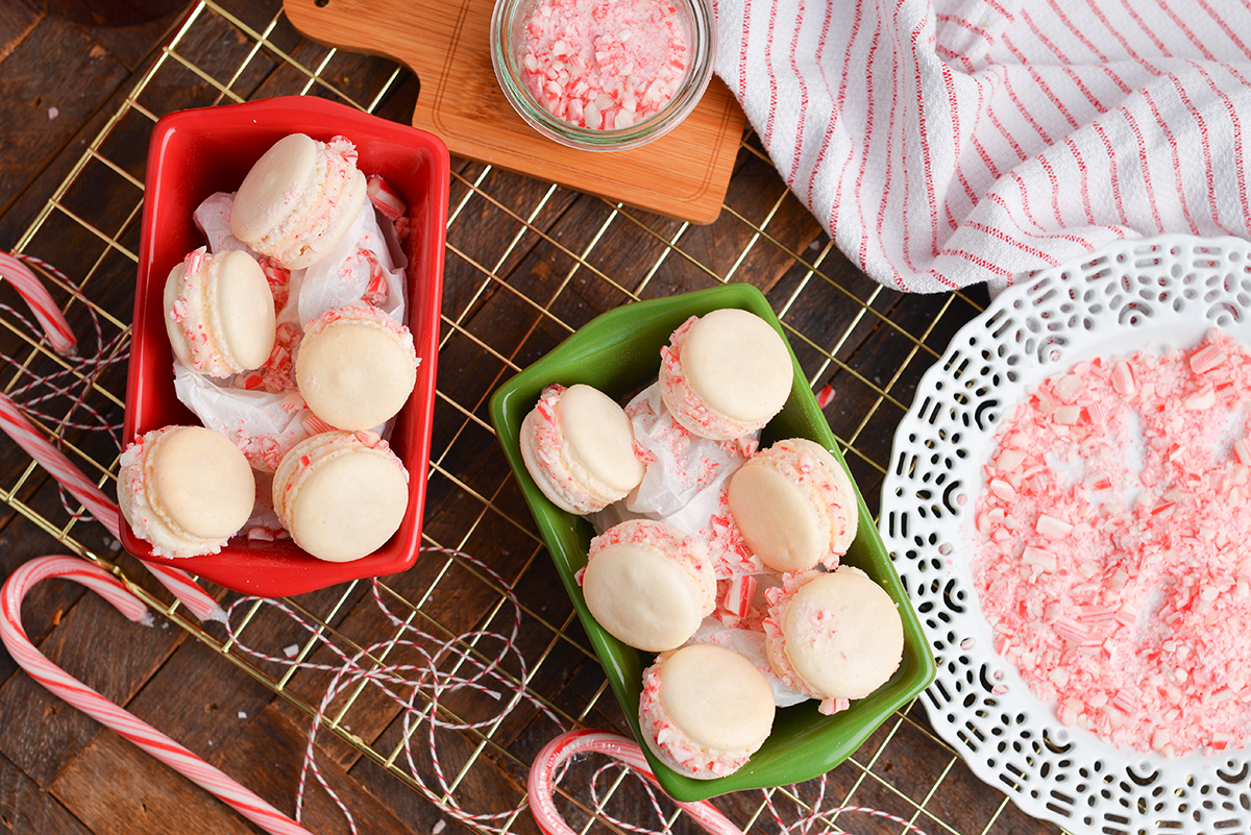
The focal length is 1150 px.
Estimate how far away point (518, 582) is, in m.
0.42
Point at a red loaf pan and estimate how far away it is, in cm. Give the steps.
Position in the image: (174, 236)
Opposite edges: (279, 100), (290, 591)
Apparent span = sqrt((290 - 279)**2 + (591 - 100)**2) = 491 px
True span ~ 14.8 cm
Distance from the camera = focal length * true span / apparent span = 1150 * 14.8 / 491 = 34.7 cm
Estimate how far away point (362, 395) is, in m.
0.33
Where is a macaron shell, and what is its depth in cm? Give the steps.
Position in the image: (298, 201)
Opposite edges: (249, 245), (343, 157)
Apparent span = sqrt((343 - 249)**2 + (245 - 157)**2) = 129 px
True span ~ 3.7 cm
Distance from the camera = focal length * true span / apparent span = 1150 * 3.7 / 129 = 33.0 cm
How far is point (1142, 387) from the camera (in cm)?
41.0
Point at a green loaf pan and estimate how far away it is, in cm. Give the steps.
Position in the image: (569, 535)
Opposite edges: (588, 325), (828, 767)
Apparent span = sqrt((828 - 588)**2 + (767 - 325)**2) = 503 px
True span ~ 15.9 cm
Distance from the camera = focal length * true span / apparent span = 1150 * 15.9 / 503 = 36.4 cm
